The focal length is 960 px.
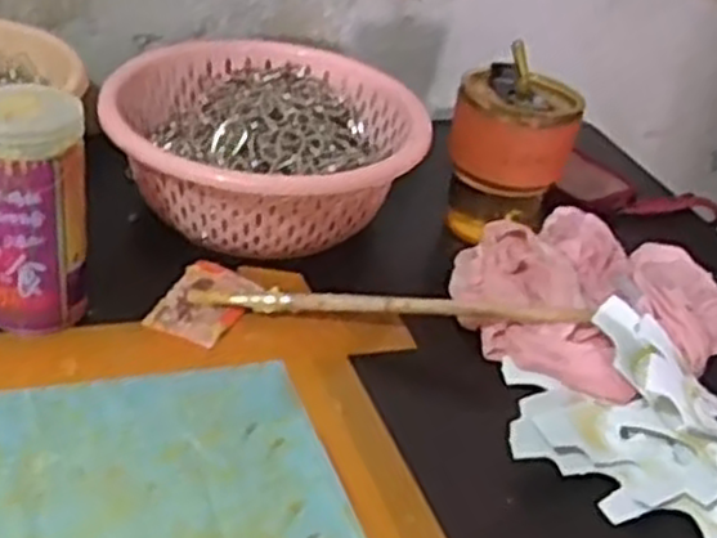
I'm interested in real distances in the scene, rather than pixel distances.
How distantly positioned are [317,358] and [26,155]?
0.206 m

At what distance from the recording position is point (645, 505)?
510 millimetres

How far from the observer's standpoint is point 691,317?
0.619 m

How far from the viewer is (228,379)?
55.4cm

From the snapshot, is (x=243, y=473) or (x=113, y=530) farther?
(x=243, y=473)

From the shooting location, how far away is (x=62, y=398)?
519 millimetres

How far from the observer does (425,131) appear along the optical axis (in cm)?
68.3

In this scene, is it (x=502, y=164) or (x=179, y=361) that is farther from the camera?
(x=502, y=164)

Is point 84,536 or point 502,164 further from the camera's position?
point 502,164

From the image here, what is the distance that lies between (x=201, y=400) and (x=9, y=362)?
11.4cm

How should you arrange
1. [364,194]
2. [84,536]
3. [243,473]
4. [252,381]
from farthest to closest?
[364,194], [252,381], [243,473], [84,536]

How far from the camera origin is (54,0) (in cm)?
70.9

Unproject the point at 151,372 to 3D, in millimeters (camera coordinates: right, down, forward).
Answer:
(-121, 61, 550)

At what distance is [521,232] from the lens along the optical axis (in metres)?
0.653

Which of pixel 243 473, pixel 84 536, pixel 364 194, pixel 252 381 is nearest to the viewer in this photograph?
pixel 84 536

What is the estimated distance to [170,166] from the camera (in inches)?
23.66

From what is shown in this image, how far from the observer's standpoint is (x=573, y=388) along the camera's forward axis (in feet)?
1.905

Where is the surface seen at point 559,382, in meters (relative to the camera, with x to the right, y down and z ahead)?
(0.119, 0.069, 0.584)

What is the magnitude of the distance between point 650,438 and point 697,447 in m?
0.024

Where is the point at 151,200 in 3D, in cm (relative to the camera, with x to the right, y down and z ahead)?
(-14.2, -4.7, 65.1)

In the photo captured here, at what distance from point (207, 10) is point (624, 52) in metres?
0.370

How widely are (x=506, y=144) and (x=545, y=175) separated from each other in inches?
1.37

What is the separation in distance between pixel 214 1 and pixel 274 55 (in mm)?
62
